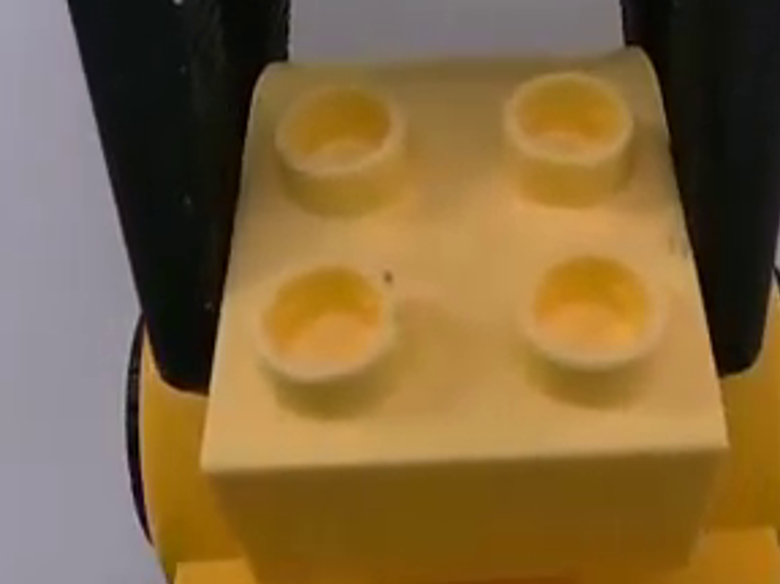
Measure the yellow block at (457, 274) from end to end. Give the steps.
Actual size ≈ 4.0 cm
Edges: (449, 62), (469, 580)
Size in the image = √((469 - 449)² + (580 - 62)²) = 518 px
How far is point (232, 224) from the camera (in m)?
0.077
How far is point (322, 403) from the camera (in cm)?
6.7
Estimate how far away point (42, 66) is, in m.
0.164
